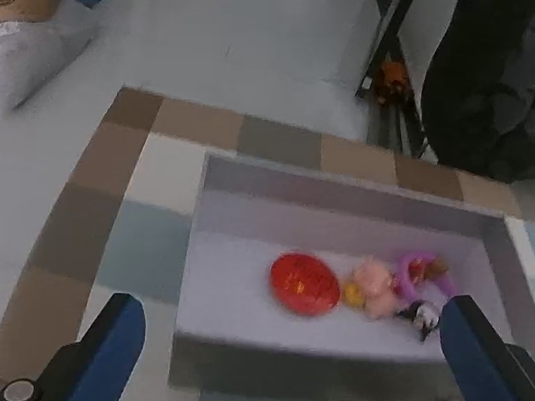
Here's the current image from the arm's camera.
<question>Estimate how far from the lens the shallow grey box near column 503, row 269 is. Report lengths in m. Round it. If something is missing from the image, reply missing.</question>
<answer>0.23</answer>
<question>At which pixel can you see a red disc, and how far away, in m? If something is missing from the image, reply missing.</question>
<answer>column 303, row 284, 0.24 m</answer>
